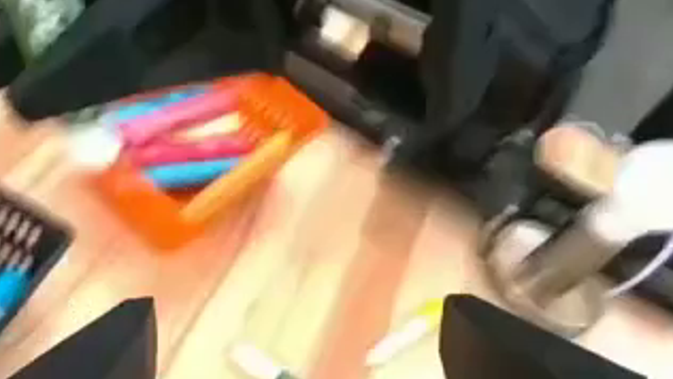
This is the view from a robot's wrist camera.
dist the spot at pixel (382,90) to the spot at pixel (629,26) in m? Somewhere around 3.225 m.
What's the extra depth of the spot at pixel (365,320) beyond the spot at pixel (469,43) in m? The spot at pixel (365,320) sits 0.290 m further back.
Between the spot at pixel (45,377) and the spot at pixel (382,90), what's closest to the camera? It's the spot at pixel (45,377).
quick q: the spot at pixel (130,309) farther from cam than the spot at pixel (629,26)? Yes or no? no
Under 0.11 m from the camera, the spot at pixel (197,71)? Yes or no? no
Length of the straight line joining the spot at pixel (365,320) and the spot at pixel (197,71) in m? 0.294 m or so.
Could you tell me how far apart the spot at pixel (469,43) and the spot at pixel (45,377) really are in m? Around 0.131 m, point to point.
